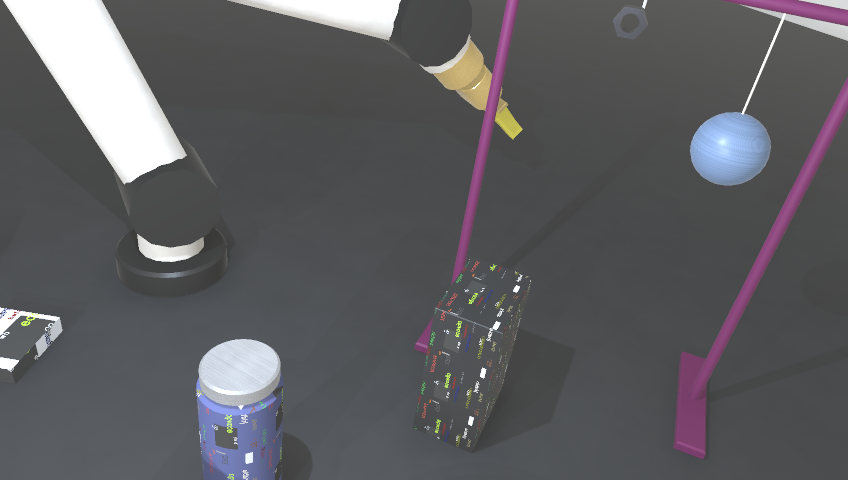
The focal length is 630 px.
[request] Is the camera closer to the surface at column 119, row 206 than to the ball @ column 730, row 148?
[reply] No.
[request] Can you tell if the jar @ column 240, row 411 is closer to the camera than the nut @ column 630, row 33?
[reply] Yes.
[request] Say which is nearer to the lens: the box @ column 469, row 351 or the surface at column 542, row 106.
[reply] The box @ column 469, row 351 is the nearer one.
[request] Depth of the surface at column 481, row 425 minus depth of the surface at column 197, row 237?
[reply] -4.6 inches.
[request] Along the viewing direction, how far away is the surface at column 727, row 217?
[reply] Roughly 45.2 inches.
